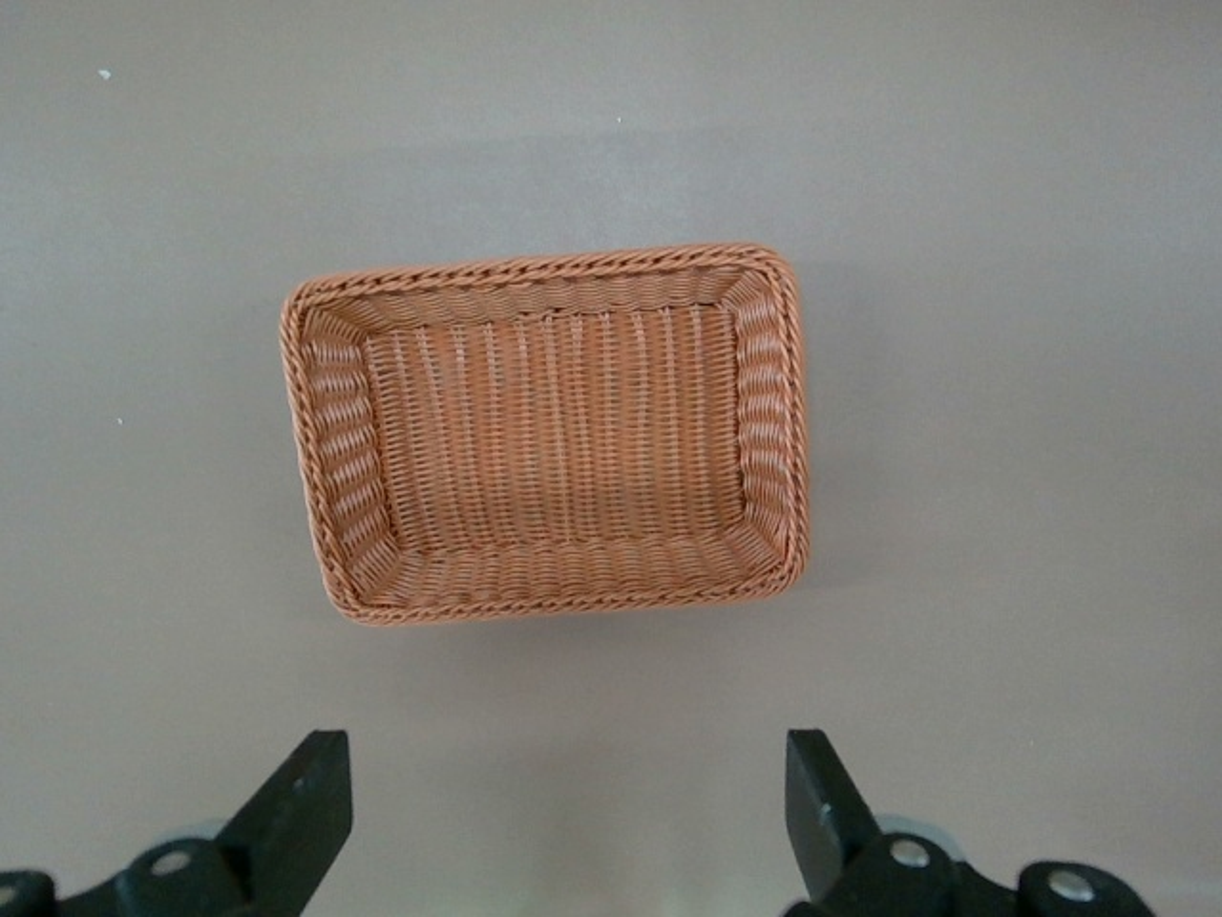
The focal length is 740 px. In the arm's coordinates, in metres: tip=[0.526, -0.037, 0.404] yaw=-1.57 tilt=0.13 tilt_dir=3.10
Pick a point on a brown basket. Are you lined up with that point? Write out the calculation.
Brown basket: pixel (537, 434)
Going straight down, the gripper lands at: (606, 433)
Gap right in the image ≈ -0.051 m
Gap up in the image ≈ 0.000 m
Image right, in the arm's axes = (cos(yaw), sin(yaw)) = (cos(-1.57), sin(-1.57)) = (0.001, -1.000)
Image up, in the arm's axes = (-sin(yaw), cos(yaw)) = (1.000, 0.001)
Move = gap right × image right + gap up × image up = -0.051 × (0.001, -1.000) + 0.000 × (1.000, 0.001) = (0.000, 0.051) m
Target = tip + move = (0.526, -0.037) + (0.000, 0.051) = (0.526, 0.014) m
Distance to move = √(0.000² + 0.051²) = 0.051 m
Lined up (within 0.02 m)? 0.051 ≥ 0.02, so no
